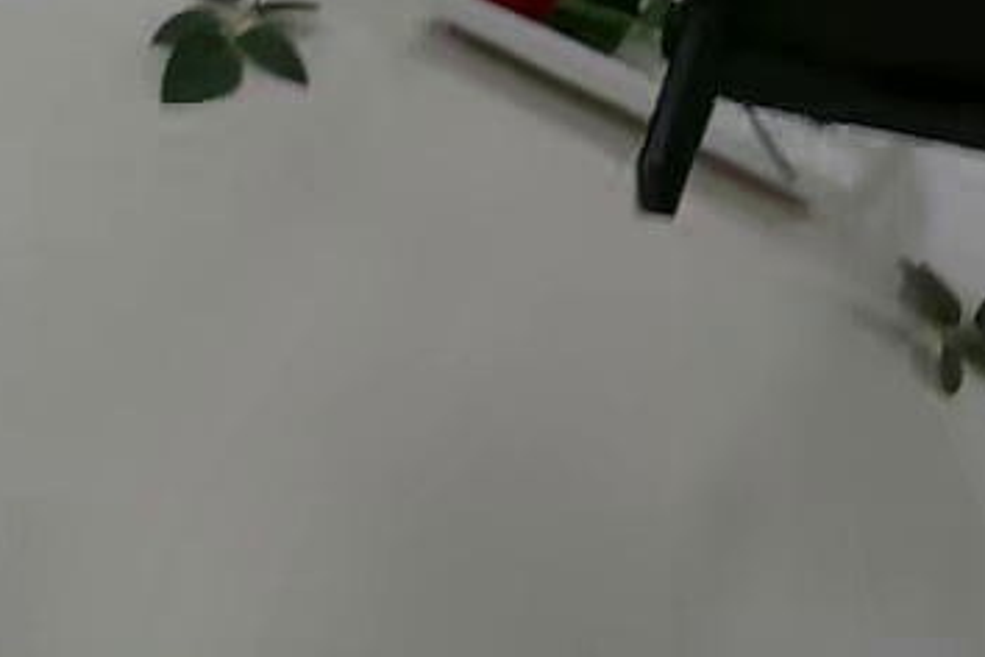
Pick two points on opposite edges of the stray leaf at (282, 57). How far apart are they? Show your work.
Physical size ≈ 4.8 cm
Edges: (245, 33), (307, 74)
Size in the image = sqrt((307 - 245)^2 + (74 - 33)^2) = 74 px
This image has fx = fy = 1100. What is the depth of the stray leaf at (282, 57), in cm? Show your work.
Distance = focal length * physical size / size in the image = 1100 * 4.8 / 74 = 71.4 cm
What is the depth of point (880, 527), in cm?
55.0
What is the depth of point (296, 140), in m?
0.63
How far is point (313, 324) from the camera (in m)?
0.52
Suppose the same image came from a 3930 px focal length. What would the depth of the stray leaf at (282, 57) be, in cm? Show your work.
Distance = focal length * physical size / size in the image = 3930 * 4.8 / 74 = 254.9 cm
